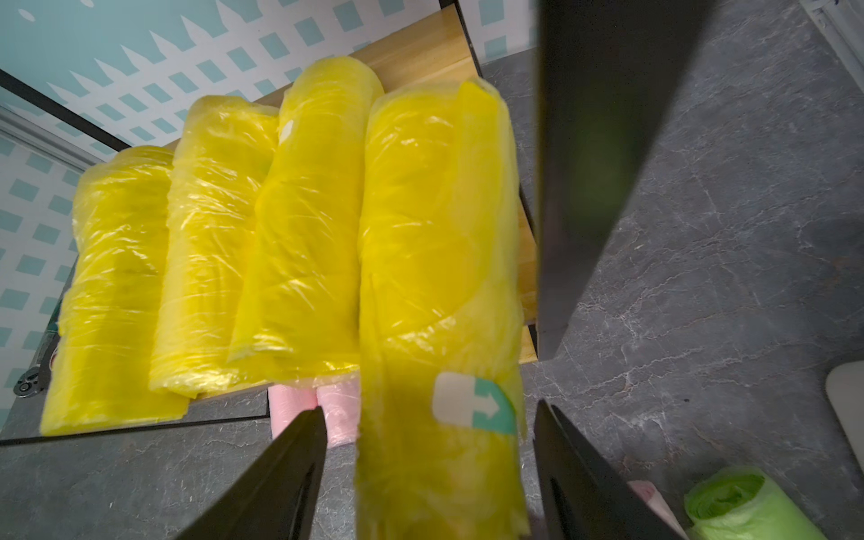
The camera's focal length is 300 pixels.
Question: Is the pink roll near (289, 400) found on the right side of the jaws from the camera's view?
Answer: no

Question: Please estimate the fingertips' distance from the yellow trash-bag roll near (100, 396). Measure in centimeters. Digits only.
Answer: 14.0

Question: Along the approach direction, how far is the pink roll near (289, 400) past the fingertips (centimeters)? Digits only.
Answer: 12.8

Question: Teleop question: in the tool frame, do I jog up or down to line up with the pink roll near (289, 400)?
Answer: down

